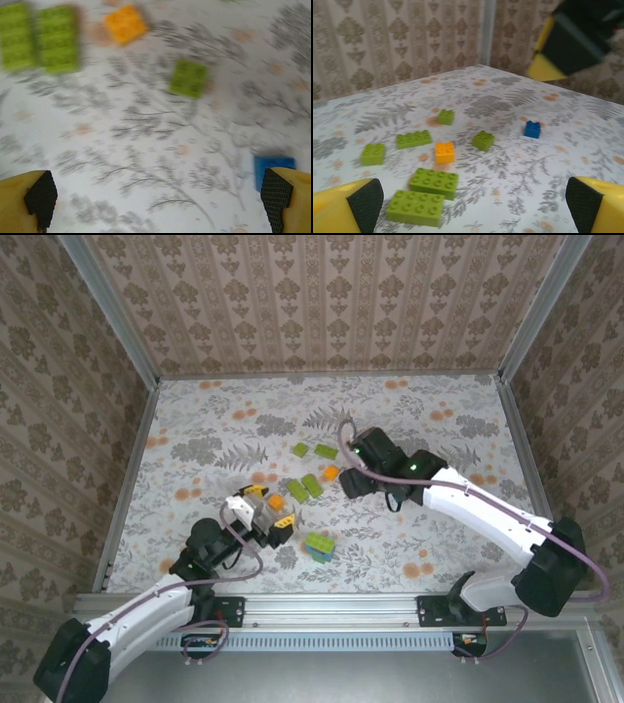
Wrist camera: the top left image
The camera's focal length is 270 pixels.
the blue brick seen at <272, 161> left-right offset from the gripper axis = right by 104 millimeters
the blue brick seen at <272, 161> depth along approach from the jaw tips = 113 millimeters
